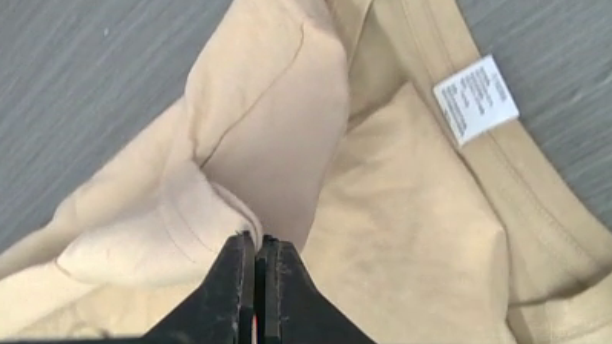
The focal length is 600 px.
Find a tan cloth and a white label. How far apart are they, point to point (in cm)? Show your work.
Tan cloth: pixel (306, 135), depth ≈ 26.8 cm
White label: pixel (476, 100), depth ≈ 26.9 cm
Offset in the image plane ≈ 7.8 cm
Depth offset = 26.9 - 26.8 = 0.1 cm
Total distance = √(offset in the image plane² + depth offset²) = √(7.8² + 0.1²) = 7.8 cm
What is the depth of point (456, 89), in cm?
27.6
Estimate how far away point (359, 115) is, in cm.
30.5
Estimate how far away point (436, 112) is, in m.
0.285
